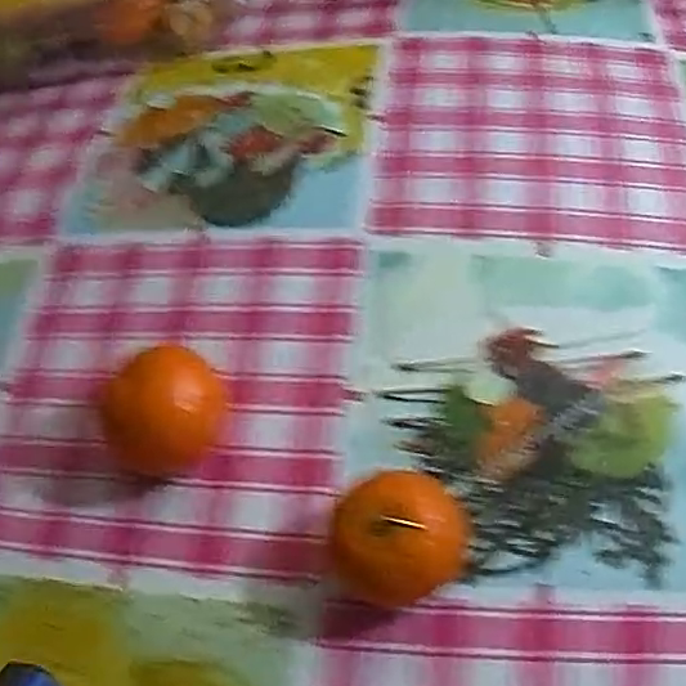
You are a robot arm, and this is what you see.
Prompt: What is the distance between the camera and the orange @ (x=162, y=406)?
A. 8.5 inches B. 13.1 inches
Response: A

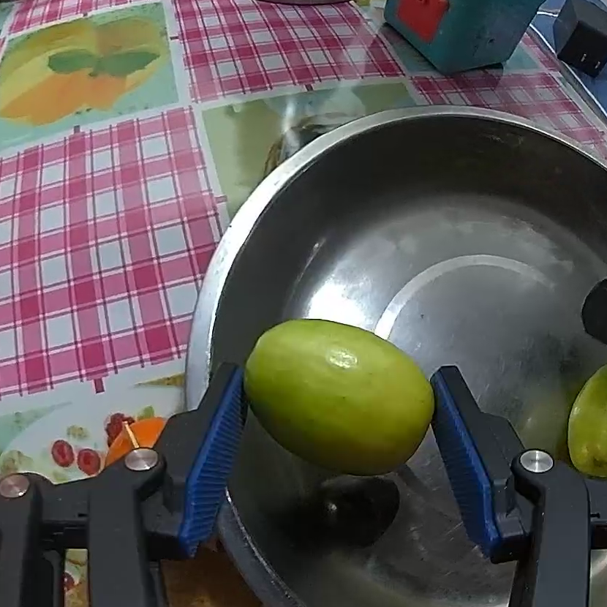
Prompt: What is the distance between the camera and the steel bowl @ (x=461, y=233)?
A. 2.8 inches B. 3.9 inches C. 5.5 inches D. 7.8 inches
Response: D

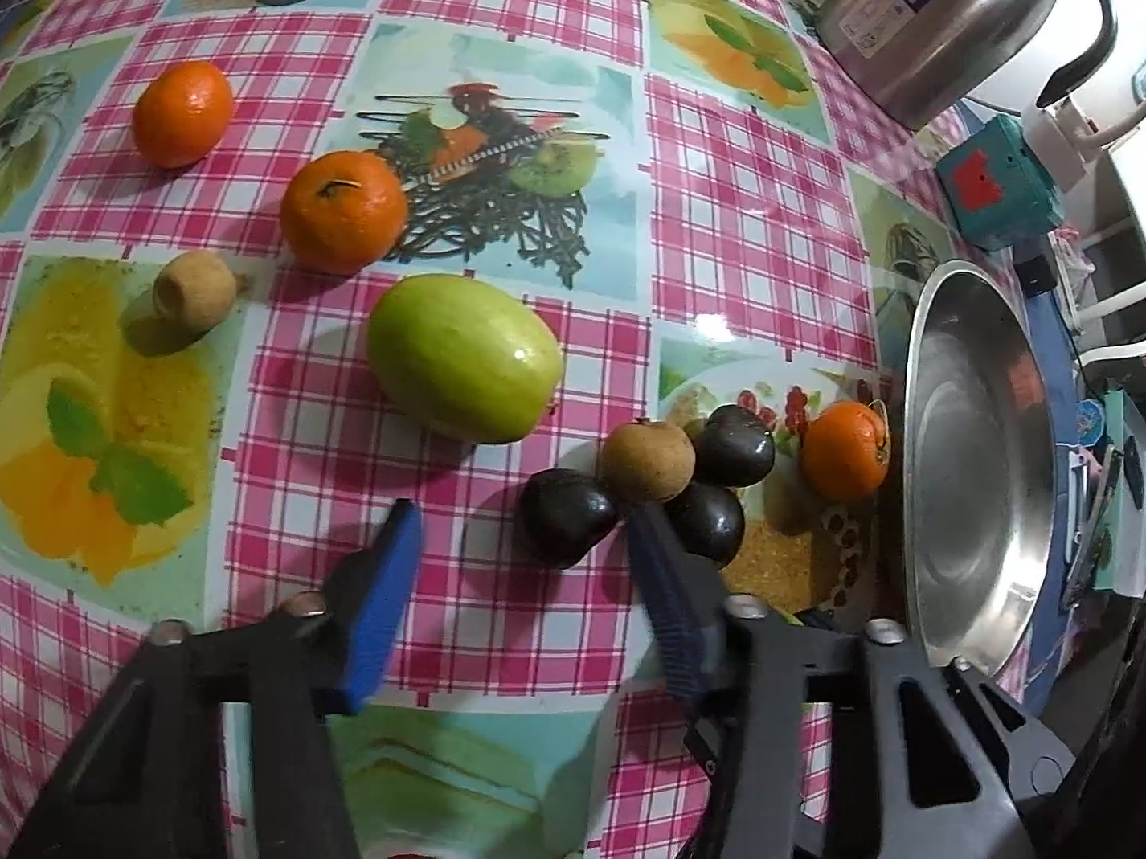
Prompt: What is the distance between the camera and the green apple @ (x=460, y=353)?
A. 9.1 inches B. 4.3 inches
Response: B

